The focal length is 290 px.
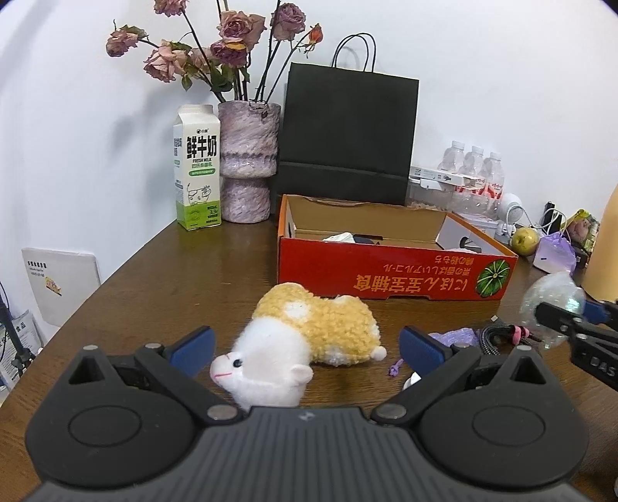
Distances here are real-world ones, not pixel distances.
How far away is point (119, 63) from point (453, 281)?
85.8 cm

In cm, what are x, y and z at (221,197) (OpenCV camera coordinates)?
(-17.5, -11.9, 55.9)

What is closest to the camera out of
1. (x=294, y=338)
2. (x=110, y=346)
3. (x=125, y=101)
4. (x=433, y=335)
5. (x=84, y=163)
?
(x=294, y=338)

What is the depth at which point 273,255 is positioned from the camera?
0.43m

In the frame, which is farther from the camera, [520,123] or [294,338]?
[520,123]

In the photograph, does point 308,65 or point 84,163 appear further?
point 84,163

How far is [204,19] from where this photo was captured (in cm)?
47.0

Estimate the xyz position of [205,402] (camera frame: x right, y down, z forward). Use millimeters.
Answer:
(-25, 36, 62)

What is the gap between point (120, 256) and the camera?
2.285 ft

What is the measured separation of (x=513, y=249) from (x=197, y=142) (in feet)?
2.36

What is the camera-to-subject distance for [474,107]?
0.57 metres

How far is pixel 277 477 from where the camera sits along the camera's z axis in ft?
0.13

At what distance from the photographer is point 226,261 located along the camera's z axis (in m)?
0.40

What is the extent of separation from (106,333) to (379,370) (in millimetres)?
262

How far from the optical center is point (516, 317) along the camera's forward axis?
0.31 meters

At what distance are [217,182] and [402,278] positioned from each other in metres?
0.37

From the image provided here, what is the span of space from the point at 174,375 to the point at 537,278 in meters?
0.61

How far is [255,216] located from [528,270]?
582 millimetres

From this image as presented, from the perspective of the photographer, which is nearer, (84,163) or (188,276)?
(188,276)

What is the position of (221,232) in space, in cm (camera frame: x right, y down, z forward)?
(-15.6, -4.5, 50.6)

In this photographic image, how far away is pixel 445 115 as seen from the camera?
0.58 meters

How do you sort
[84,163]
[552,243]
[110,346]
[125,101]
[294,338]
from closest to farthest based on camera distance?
[294,338] → [110,346] → [552,243] → [125,101] → [84,163]

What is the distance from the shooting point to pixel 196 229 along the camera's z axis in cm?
51.0
